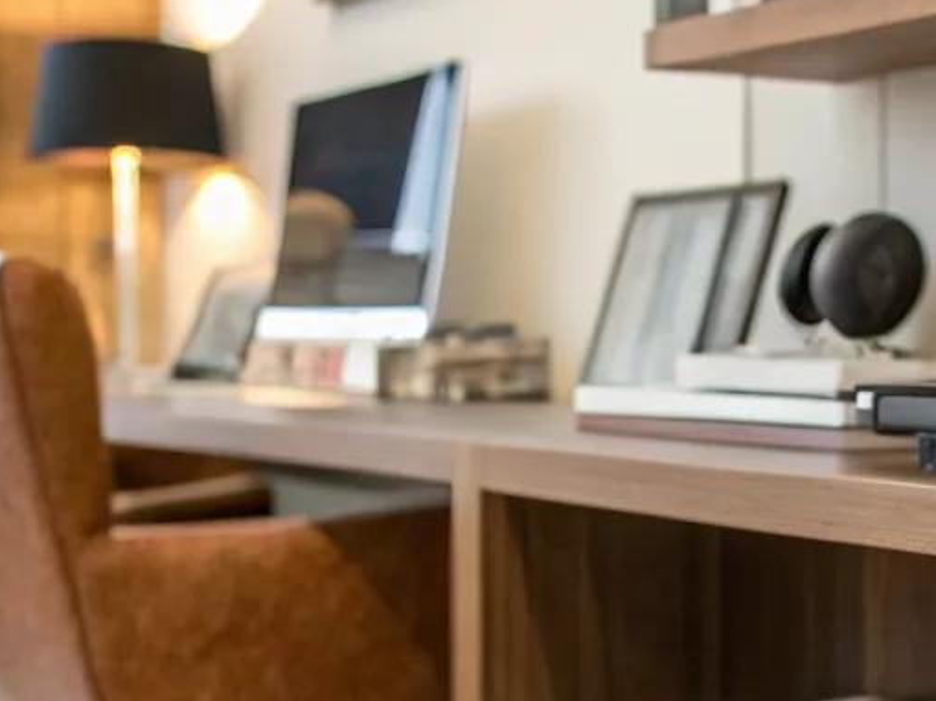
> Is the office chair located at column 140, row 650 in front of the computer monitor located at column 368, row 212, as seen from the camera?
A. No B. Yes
B
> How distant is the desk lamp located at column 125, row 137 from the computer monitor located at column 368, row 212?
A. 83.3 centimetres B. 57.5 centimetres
A
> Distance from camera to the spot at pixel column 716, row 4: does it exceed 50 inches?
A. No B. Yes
B
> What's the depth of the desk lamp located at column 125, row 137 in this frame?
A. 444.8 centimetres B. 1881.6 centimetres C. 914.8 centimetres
A
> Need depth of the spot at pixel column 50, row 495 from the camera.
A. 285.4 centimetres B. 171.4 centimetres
A
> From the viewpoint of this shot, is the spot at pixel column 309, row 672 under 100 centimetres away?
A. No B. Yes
A
